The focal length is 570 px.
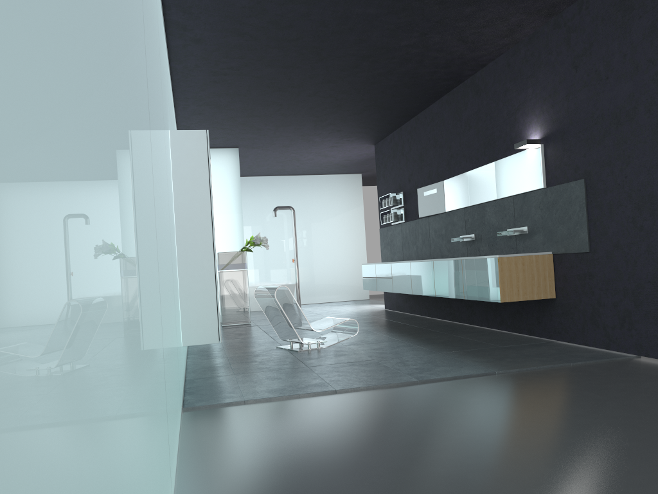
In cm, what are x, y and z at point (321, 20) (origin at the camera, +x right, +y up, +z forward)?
(-8, 263, 629)

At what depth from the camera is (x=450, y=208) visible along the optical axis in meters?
9.43

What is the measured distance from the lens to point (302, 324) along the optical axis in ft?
25.0

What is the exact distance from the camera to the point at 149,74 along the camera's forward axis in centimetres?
292

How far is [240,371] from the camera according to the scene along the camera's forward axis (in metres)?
6.19

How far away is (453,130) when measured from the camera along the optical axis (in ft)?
30.3

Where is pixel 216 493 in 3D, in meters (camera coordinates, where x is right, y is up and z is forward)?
(-0.56, -1.17, 2.86)

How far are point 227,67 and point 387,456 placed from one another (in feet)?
19.3

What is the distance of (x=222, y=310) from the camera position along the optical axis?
11.5m

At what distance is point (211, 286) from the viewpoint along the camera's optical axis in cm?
589

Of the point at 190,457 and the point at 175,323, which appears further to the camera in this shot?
the point at 175,323

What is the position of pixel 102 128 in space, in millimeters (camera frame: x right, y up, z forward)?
(-460, 266, 1156)

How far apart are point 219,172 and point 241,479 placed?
9968 millimetres

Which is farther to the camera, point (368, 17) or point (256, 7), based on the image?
point (368, 17)

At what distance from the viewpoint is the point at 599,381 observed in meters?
4.75

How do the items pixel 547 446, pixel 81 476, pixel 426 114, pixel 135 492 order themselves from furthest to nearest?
pixel 426 114 > pixel 547 446 > pixel 135 492 > pixel 81 476

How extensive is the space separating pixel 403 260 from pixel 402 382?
6764mm

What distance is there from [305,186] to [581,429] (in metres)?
13.7

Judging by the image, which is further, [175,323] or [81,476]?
[175,323]

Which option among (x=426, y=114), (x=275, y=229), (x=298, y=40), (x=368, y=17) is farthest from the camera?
(x=275, y=229)

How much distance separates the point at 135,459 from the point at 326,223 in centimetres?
1551

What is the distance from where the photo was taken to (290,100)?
918 cm

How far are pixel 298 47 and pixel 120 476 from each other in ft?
21.8
